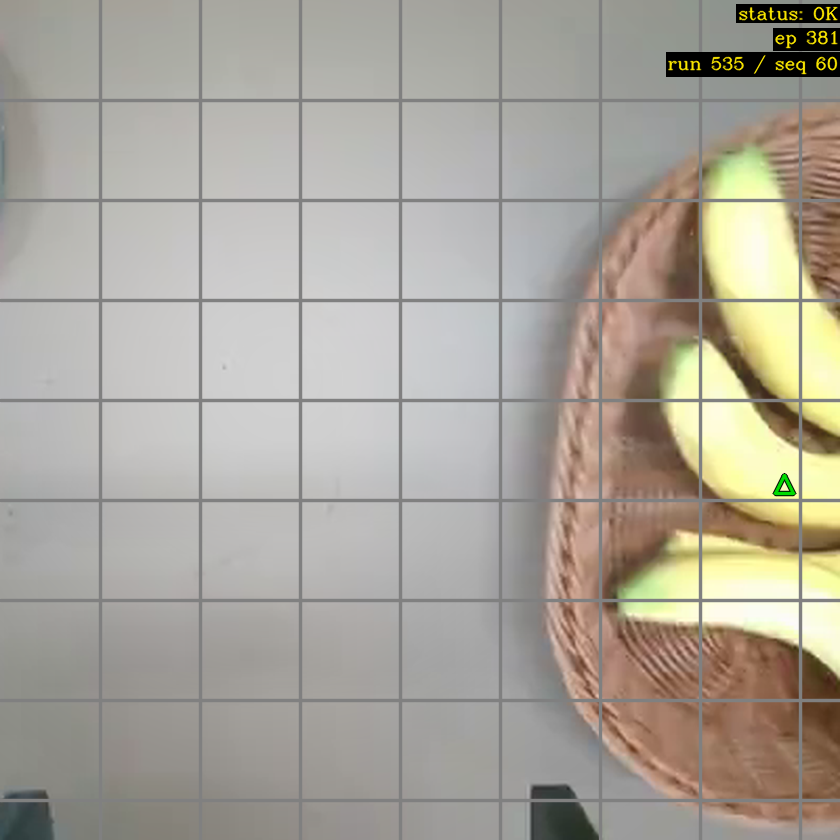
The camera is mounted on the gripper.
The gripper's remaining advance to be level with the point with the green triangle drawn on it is 24.6 cm.
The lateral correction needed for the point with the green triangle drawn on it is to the right.
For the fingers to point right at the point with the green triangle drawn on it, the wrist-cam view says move up.
